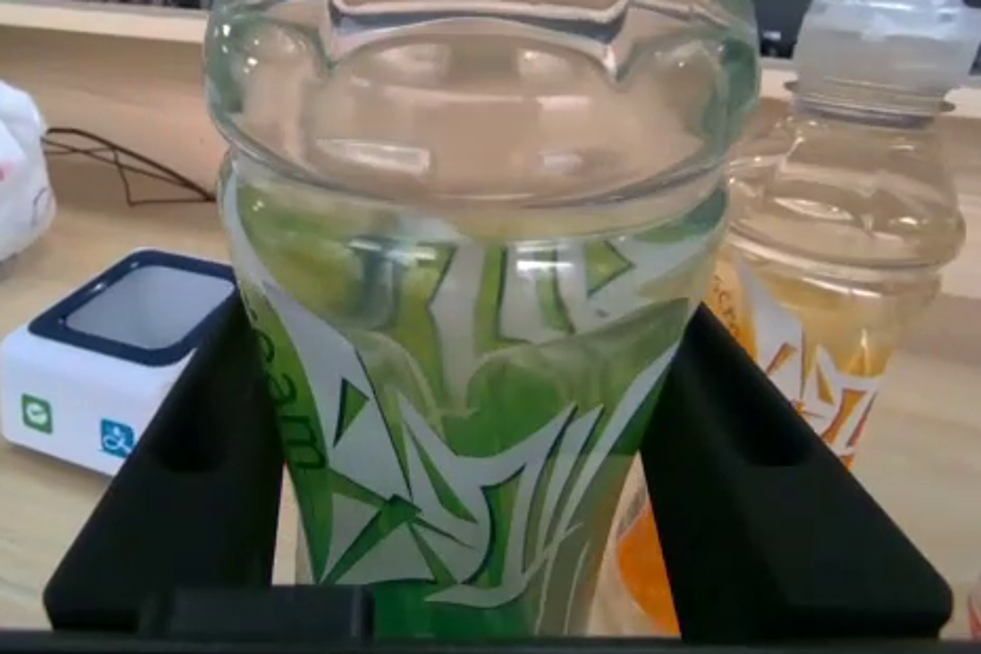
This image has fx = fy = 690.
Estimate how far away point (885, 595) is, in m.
0.064
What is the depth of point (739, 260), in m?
0.191
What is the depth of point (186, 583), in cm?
6.6
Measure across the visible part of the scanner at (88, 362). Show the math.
Actual size ~ 12.5 cm
Endpoints: (31, 449), (164, 251)
Size in pixels = sqrt((164 - 31)**2 + (449 - 251)**2) = 239 px
